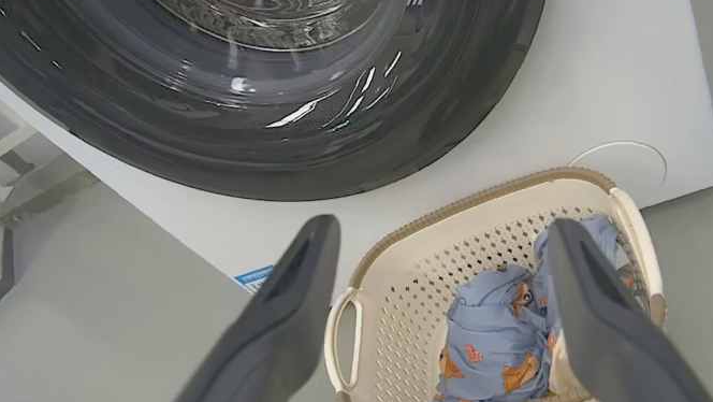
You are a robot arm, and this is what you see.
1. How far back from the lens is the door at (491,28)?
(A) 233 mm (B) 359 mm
B
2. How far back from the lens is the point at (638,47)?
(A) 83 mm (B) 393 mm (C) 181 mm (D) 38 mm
B
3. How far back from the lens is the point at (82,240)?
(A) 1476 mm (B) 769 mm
A
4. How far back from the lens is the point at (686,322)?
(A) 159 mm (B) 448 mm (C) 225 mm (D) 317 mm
B
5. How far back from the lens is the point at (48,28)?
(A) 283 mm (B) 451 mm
B
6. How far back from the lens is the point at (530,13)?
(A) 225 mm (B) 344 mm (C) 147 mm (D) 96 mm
B
